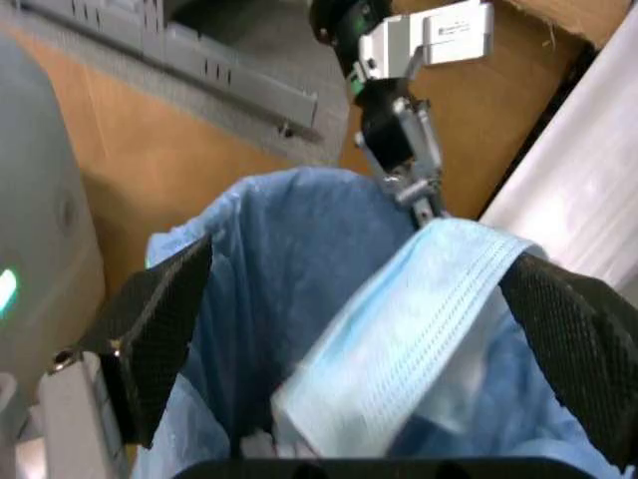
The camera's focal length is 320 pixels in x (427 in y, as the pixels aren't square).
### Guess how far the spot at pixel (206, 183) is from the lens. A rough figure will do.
Roughly 0.70 meters.

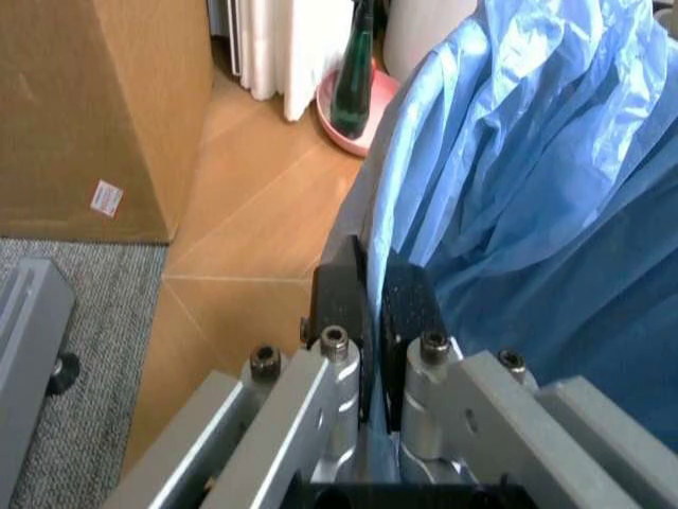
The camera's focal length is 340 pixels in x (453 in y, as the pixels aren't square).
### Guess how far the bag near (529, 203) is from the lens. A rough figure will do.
Roughly 0.19 meters.

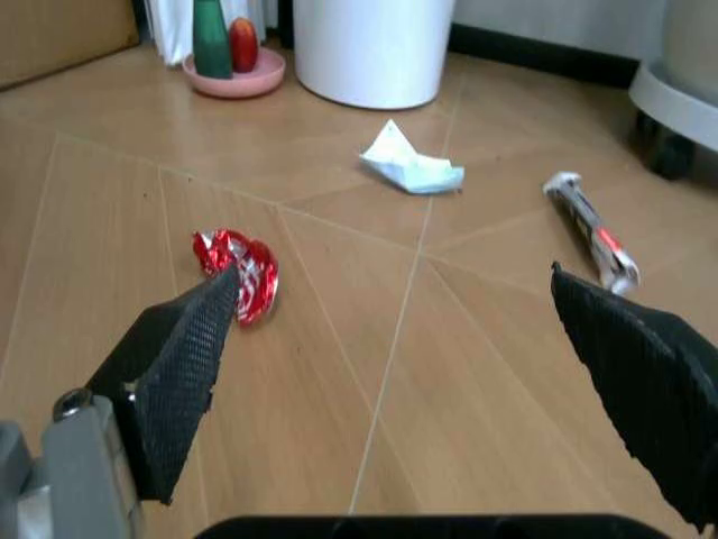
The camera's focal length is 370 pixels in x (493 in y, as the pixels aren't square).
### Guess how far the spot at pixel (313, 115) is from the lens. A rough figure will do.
Roughly 0.73 meters.

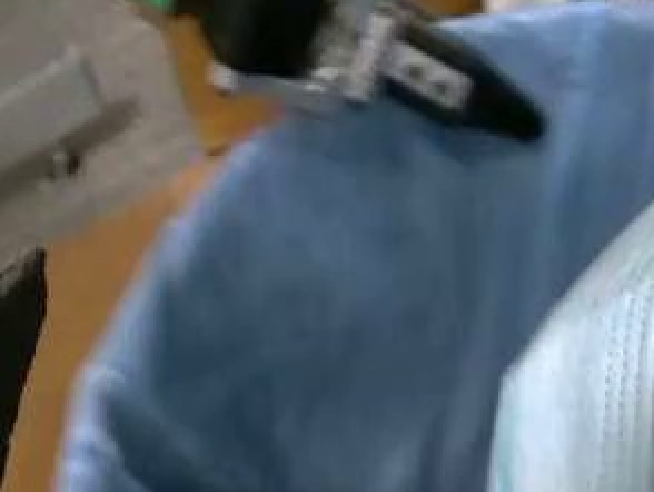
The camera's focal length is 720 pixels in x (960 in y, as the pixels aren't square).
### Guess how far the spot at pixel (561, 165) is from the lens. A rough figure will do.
Roughly 0.27 meters.

